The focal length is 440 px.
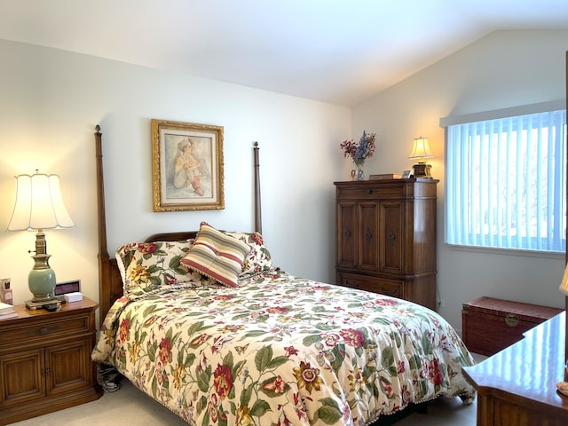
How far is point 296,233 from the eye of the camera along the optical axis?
4527 millimetres

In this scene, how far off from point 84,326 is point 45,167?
1.13m

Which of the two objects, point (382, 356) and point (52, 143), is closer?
point (382, 356)

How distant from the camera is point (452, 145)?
13.4 ft

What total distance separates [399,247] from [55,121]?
9.78 feet

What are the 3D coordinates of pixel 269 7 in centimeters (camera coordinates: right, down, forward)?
(-10, -143, 303)

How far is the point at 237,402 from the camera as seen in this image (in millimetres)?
1881

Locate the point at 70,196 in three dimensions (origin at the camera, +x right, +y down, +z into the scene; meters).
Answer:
(-1.54, -0.12, 3.14)

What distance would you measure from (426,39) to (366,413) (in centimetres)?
311

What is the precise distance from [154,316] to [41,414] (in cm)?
94

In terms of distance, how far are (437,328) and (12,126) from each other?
302cm

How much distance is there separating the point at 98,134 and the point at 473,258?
336 centimetres

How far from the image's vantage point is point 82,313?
2.82 meters

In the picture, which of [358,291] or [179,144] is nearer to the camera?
[358,291]

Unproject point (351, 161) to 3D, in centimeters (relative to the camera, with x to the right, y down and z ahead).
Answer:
(77, -59, 502)

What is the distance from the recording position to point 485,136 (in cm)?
386

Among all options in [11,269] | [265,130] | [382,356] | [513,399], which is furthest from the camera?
[265,130]

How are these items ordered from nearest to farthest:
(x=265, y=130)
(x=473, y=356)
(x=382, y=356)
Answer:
1. (x=382, y=356)
2. (x=473, y=356)
3. (x=265, y=130)

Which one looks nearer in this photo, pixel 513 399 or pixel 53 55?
pixel 513 399

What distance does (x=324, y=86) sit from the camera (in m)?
4.39

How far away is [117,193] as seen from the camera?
3359 mm

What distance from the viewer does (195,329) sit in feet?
7.54

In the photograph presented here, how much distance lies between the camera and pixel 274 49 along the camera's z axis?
3592 mm
